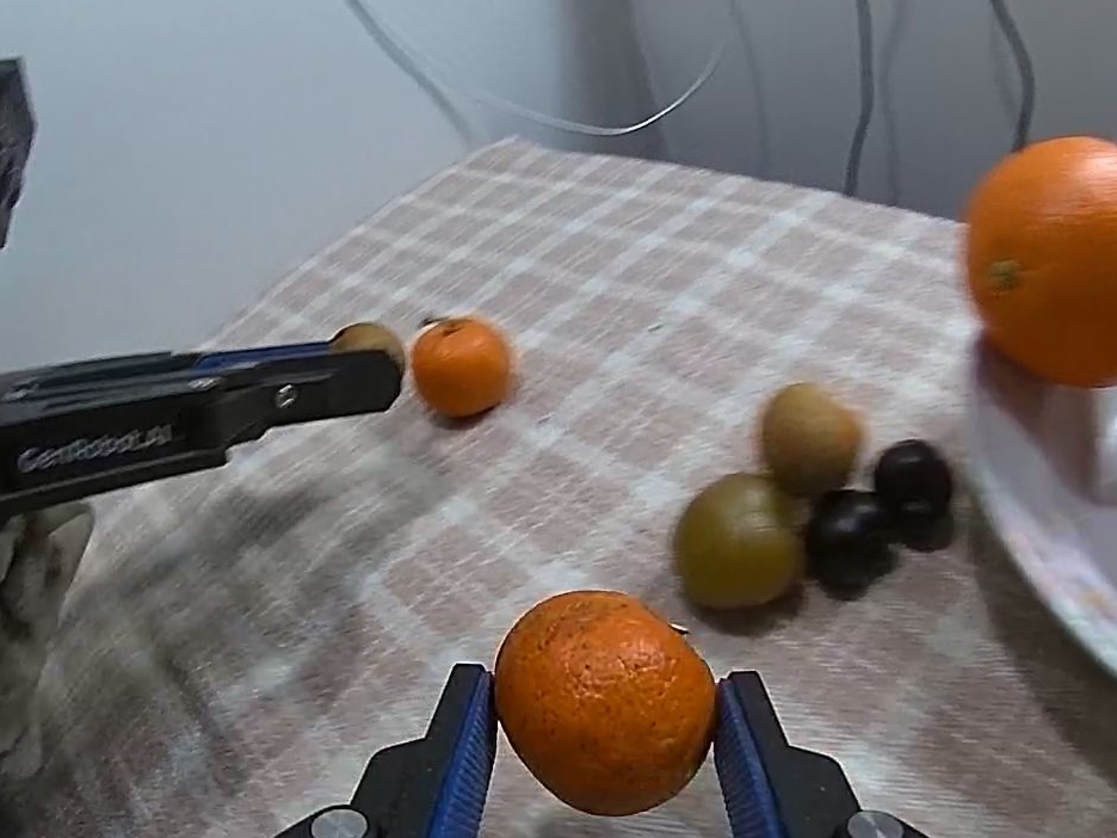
If the camera were centred on the stacked oranges @ (1084, 258) and should pan to centre the mandarin @ (606, 702), which pan direction would be an error, right or left?
Options: right | left
Answer:
right
For a viewer looking at a mirror reflection of this photo, which item sits on the right-hand side, the stacked oranges @ (1084, 258) or the mandarin @ (606, 702)?
Options: the mandarin | the stacked oranges
Answer:
the mandarin
If the image is read out row by row starting from the top, is the mandarin @ (606, 702) reached after the stacked oranges @ (1084, 258)?
Options: no | yes
Answer:
yes
